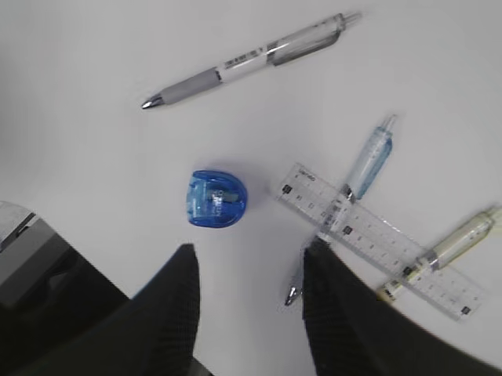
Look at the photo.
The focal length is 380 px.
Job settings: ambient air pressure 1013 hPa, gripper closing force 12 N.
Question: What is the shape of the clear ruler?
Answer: It is a long, thin, flat rectangle.

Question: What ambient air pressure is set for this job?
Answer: 1013 hPa

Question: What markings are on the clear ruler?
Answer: It has measuring lines and numbers printed along it.

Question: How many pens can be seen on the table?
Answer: There are three pens.

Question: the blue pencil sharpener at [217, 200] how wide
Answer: 0.040 metres

